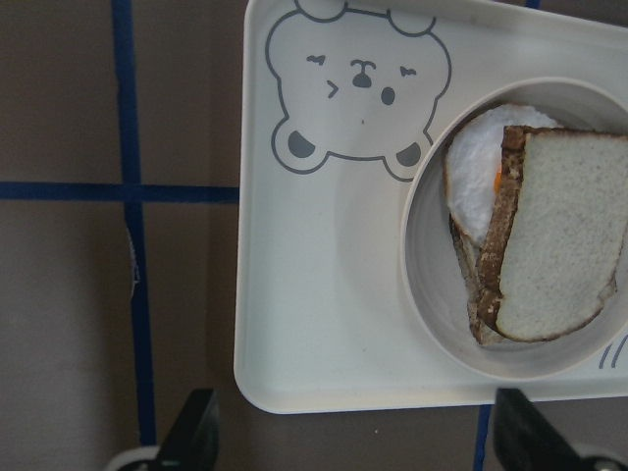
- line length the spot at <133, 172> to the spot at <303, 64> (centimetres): 11.3
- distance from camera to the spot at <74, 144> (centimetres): 24.3
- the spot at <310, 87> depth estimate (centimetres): 26.2
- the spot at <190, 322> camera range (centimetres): 27.5
